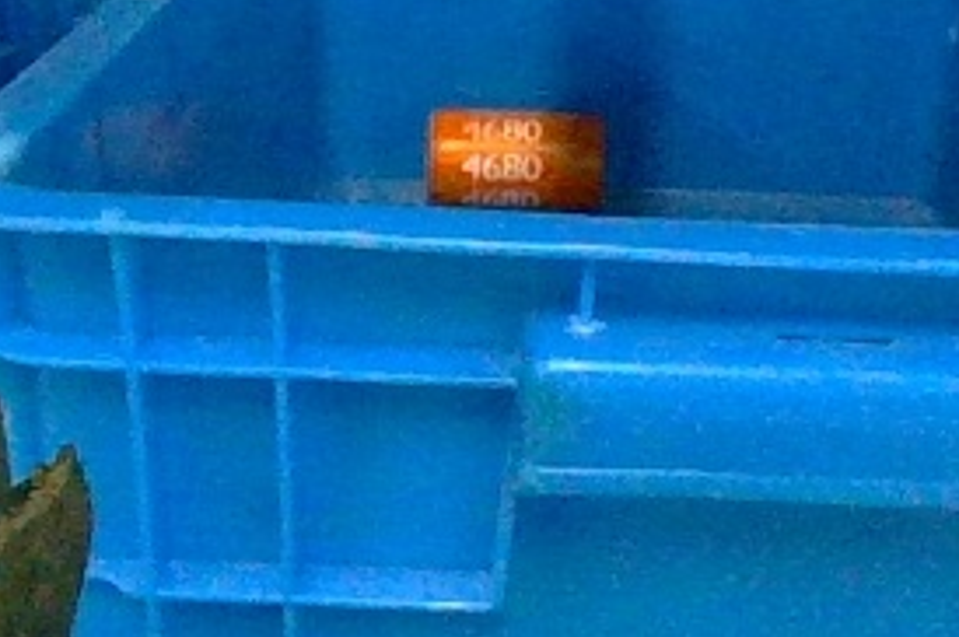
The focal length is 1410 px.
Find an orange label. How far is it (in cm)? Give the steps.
Position in the image: (509, 159)
Opposite edges: (428, 161), (603, 161)
Size in the image = 603 - 428 = 175 px
True size: about 7.6 cm
Depth = focal length * true size / size in the image = 1410 * 7.6 / 175 = 61.2 cm
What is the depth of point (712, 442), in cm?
23.7
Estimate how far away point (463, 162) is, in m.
0.61
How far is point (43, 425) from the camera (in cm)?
26.1
